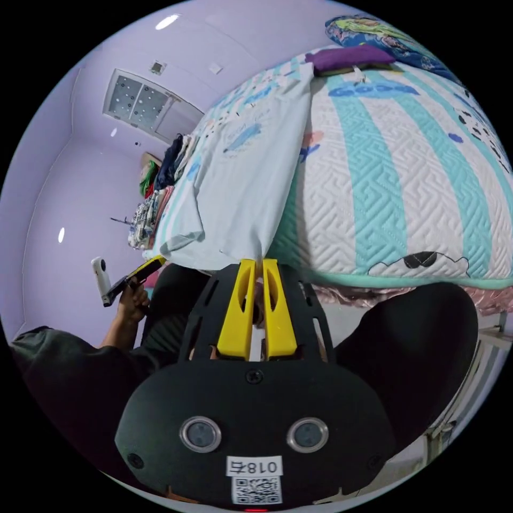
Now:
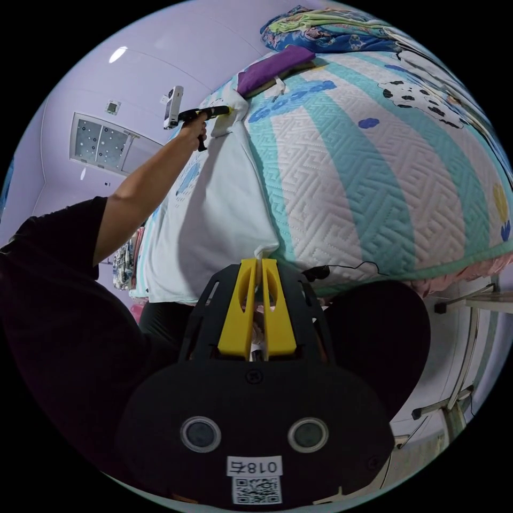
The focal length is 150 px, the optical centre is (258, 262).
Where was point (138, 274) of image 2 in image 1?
[158, 235]
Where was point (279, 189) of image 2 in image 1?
[387, 161]
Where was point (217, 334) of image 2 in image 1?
on the gripper
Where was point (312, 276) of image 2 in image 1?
[417, 261]
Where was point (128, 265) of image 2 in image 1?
[149, 222]
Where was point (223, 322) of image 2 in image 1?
on the gripper
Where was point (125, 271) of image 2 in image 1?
[144, 228]
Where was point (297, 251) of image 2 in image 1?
[409, 230]
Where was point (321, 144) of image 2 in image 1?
[422, 137]
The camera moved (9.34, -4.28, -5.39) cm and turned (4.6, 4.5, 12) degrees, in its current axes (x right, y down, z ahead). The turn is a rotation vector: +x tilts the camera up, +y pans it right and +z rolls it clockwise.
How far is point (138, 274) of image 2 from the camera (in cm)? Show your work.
Same point in image 1: (158, 235)
Lens distortion: too large to triangulate
Estimated depth ≈ 65.3 cm
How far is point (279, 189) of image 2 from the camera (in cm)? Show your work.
Same point in image 1: (387, 161)
Lens distortion: too large to triangulate
Estimated depth ≈ 19.5 cm
